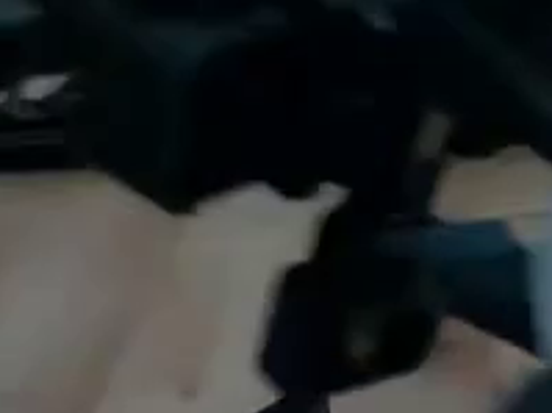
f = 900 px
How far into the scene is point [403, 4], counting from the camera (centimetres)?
About 22.2 centimetres.
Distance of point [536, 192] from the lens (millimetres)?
About 521 millimetres.
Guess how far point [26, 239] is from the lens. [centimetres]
About 56.2 centimetres.
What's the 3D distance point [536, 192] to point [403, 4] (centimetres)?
About 32.5 centimetres.
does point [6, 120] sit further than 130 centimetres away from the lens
No.
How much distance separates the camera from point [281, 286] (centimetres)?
About 27.0 centimetres.
